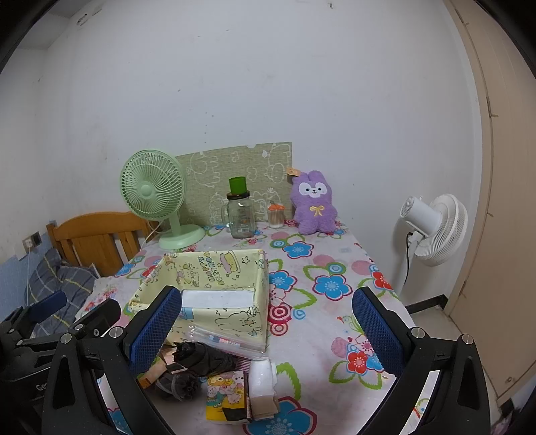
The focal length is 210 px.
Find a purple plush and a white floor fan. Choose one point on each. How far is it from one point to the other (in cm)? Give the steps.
Purple plush: pixel (315, 213), depth ~ 60.5 cm
White floor fan: pixel (440, 224), depth ~ 54.1 cm
Difference across the image ~ 47.1 cm
Depth difference = 60.5 - 54.1 = 6.4 cm
Total distance = sqrt(difference across the image**2 + depth difference**2) = sqrt(47.1**2 + 6.4**2) = 47.5 cm
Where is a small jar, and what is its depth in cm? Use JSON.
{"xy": [276, 210], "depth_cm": 65.4}
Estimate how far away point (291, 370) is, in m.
0.232
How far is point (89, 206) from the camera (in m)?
0.737
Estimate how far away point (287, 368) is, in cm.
23.6
